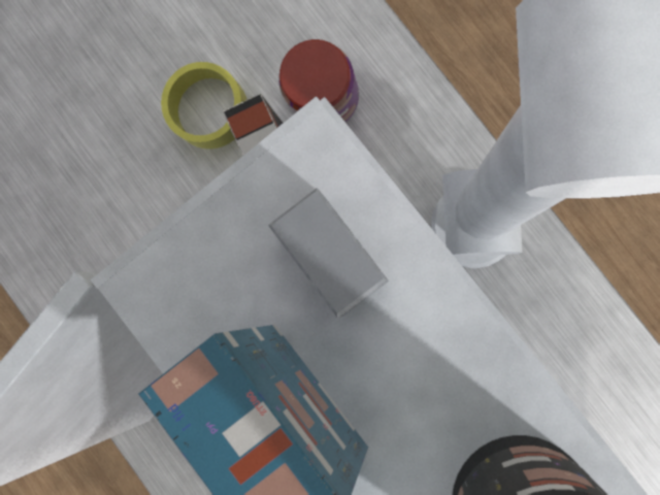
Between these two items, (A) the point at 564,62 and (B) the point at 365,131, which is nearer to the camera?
(A) the point at 564,62

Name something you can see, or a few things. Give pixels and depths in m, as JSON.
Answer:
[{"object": "jar", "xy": [319, 77], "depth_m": 0.973}, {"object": "box", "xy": [256, 419], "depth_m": 0.370}, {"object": "block", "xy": [328, 253], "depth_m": 0.492}]

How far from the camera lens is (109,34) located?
3.642 feet

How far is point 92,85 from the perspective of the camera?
43.65 inches

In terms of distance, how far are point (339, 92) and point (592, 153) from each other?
635mm

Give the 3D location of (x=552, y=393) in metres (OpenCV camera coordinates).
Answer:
(0.122, 0.080, 0.514)

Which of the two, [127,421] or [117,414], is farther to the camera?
[127,421]

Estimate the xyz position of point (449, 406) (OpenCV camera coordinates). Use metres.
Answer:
(0.066, 0.089, 0.518)

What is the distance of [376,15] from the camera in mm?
1080

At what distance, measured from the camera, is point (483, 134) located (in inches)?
41.75

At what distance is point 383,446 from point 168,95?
636mm

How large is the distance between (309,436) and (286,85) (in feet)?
2.067

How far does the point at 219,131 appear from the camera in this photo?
1.041 metres

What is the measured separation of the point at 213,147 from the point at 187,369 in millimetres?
734

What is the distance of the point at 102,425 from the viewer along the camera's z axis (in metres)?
0.860

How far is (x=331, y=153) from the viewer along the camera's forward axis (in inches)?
20.99

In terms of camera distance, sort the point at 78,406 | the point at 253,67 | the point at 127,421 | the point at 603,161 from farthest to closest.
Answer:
the point at 253,67
the point at 127,421
the point at 78,406
the point at 603,161

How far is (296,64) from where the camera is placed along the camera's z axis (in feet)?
3.202
